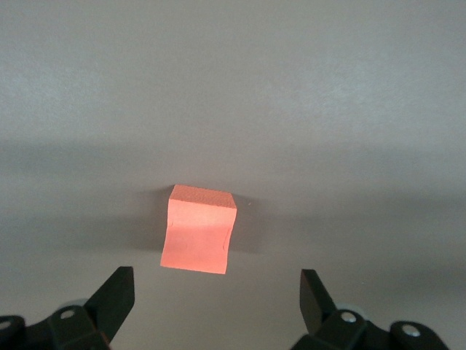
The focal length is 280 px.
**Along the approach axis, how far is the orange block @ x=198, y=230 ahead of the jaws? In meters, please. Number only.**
0.077

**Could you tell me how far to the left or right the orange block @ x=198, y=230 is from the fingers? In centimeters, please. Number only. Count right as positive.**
-2.1

